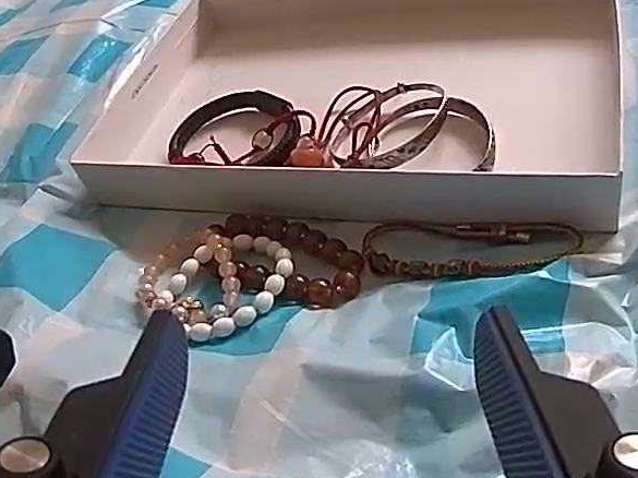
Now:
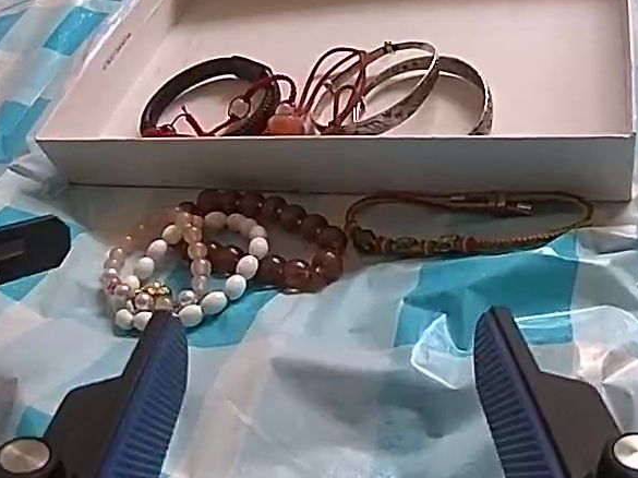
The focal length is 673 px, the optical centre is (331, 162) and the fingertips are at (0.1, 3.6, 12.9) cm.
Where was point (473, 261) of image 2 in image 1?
[478, 282]
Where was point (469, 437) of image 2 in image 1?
[475, 431]
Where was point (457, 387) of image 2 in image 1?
[465, 390]
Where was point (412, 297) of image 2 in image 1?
[425, 312]
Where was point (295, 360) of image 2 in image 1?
[322, 366]
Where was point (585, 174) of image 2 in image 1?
[577, 207]
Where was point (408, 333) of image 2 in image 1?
[422, 343]
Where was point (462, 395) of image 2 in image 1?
[469, 397]
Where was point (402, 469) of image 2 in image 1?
[418, 459]
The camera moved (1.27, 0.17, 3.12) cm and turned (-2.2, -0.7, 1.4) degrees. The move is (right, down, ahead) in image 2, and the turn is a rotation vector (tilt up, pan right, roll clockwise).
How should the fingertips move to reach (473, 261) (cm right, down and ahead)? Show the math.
Match in image 1: (478, 282)
Lens distortion: too large to triangulate
Estimated depth ≈ 22.0 cm
Right of the camera ≈ 4.8 cm
Down from the camera ≈ 3.3 cm
From the fingertips = (right, down, depth) - fingertips = (4.8, 3.3, 22.0) - (0.1, 3.6, 12.9) = (4.7, -0.3, 9.1) cm
Between the fingers? no
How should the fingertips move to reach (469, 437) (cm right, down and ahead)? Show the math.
Match in image 1: (475, 431)
Lens distortion: large, but it mostly cancels out here
With the camera's turn undone = (475, 431) rotated by (2.2, 0.7, -1.4) degrees = (488, 399)
Shift in y = 399 - 437 = -38 px
Pixels from centre = 399 - 162 = 237 px
Depth = (focal length · move down - pixels from centre · move ahead) / shift = (673 · 0.17 - 237 · 3.12) / (-38) = (114.41 - 739.44) / (-38) = -625.03 / (-38) = 16.4 cm
Right of the camera ≈ 3.6 cm
Down from the camera ≈ 7.2 cm
From the fingertips = (right, down, depth) - fingertips = (3.6, 7.2, 16.4) - (0.1, 3.6, 12.9) = (3.5, 3.6, 3.5) cm
Between the fingers? no
